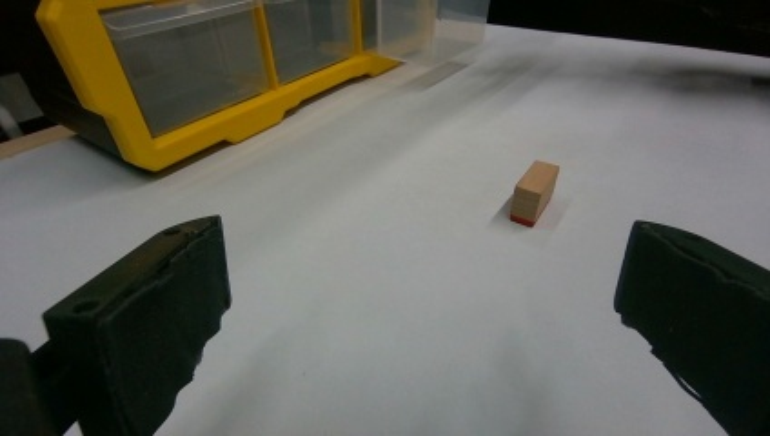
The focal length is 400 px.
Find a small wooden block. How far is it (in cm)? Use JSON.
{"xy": [533, 193], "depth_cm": 21.7}
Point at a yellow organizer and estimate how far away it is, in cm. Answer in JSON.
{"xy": [191, 69], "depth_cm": 28.5}
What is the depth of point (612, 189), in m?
0.260
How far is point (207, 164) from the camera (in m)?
0.300
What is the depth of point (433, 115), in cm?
35.9
